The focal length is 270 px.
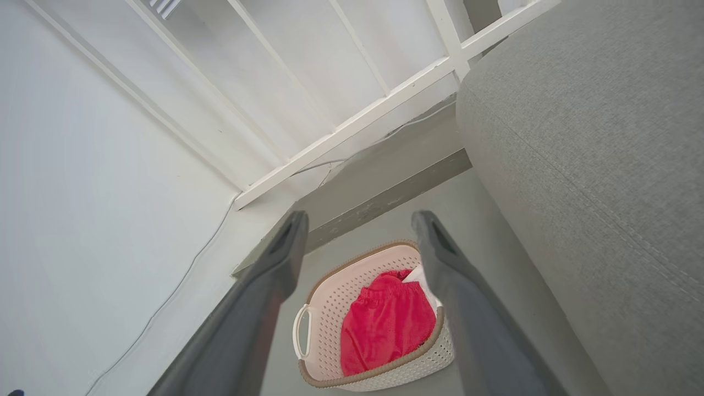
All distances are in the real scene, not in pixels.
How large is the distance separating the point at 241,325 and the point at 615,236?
0.242 m

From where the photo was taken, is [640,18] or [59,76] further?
[59,76]

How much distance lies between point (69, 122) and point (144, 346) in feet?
2.367

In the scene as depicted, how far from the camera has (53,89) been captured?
65.6 centimetres

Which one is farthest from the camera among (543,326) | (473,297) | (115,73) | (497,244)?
(115,73)

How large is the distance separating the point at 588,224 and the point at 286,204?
0.999 meters

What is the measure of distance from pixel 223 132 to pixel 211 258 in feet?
1.458

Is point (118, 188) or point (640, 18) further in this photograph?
point (118, 188)

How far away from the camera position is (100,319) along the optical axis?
78.2cm

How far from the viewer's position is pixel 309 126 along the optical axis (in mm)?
1060

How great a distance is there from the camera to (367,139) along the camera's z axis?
1071mm

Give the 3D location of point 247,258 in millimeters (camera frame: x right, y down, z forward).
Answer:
(-391, 230, 1008)

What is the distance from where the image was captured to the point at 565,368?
36.8cm

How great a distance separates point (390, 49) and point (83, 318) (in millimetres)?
1270

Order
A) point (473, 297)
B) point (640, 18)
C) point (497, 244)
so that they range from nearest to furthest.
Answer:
1. point (473, 297)
2. point (640, 18)
3. point (497, 244)

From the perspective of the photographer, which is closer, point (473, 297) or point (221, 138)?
point (473, 297)

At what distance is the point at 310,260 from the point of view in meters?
0.909

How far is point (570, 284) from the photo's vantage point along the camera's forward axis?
0.239m

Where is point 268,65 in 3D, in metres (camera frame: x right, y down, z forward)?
(-0.286, -0.451, 0.917)

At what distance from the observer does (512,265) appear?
507mm

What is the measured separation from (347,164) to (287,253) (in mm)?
995

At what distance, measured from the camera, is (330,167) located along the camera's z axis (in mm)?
1172

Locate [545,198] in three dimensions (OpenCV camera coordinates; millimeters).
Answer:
(181, 1, 251)
